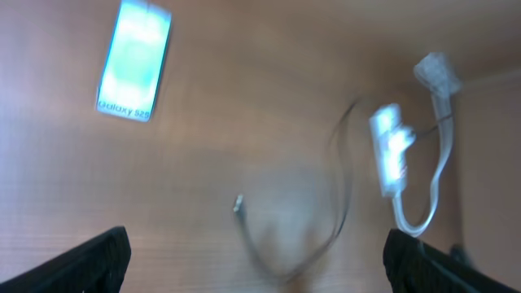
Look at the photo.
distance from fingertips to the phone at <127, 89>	352 mm
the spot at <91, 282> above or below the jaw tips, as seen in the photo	below
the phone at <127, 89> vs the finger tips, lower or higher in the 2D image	higher
